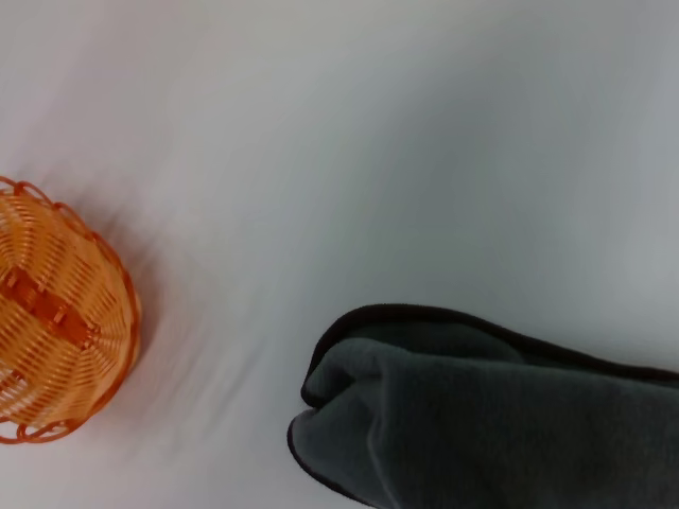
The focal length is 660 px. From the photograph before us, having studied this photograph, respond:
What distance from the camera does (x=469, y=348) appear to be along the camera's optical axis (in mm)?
315

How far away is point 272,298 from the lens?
1.144ft

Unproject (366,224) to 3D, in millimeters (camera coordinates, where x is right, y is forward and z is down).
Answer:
(23, 343, -12)

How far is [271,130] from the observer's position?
0.353m

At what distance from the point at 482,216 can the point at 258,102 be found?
5.23 inches

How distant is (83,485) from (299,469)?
0.387 feet

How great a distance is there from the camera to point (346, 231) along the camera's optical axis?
34.4 cm

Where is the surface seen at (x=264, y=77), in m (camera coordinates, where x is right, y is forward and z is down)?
(-0.031, 0.355, -0.091)

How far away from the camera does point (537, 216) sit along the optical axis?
331 millimetres

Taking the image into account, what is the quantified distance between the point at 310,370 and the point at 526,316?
11.2 centimetres

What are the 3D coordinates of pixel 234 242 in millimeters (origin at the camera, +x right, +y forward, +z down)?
(-47, 353, -3)

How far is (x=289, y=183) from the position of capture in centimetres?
35.0

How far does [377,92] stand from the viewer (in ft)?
1.133

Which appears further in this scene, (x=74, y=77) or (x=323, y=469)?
(x=74, y=77)

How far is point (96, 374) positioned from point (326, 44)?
21.1 cm

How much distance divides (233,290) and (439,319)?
0.358 ft

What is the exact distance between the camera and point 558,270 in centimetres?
32.9

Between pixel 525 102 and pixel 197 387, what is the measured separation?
0.225m

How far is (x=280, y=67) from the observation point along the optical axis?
0.354 m
